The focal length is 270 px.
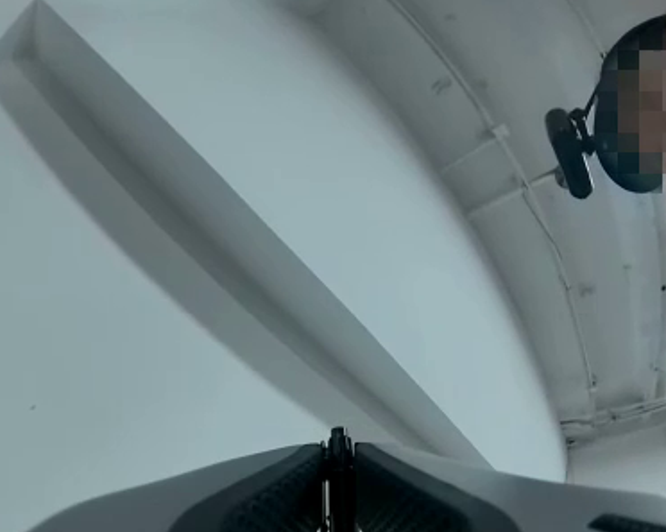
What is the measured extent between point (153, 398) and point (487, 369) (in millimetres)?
1189

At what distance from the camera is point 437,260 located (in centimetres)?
104.4

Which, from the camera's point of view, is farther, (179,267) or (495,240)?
(495,240)

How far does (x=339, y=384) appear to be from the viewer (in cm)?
64.5

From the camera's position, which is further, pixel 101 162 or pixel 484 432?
pixel 484 432

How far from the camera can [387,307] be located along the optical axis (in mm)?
633

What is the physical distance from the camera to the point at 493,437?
809 mm

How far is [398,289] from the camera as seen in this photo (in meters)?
0.711

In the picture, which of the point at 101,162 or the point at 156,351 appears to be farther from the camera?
the point at 101,162

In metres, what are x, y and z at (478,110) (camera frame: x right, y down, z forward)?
(0.913, -1.026, 1.542)

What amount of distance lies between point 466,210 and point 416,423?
1674 mm

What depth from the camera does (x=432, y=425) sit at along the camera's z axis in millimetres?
686

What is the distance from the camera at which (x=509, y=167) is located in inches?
64.63

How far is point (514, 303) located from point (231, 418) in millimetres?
2486

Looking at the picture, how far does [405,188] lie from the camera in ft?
3.697

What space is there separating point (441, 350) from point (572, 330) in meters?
2.324

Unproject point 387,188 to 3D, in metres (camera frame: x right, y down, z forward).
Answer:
(0.195, -0.281, 0.973)

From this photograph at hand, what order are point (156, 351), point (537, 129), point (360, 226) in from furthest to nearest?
point (537, 129)
point (360, 226)
point (156, 351)

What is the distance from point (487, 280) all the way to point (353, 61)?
5.553 ft

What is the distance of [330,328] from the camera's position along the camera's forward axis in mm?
589

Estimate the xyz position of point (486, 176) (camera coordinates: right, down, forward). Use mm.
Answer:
(1047, -649, 1733)

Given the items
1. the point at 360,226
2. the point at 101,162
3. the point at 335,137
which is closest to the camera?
the point at 101,162

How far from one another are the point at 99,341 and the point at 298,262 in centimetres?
36.9
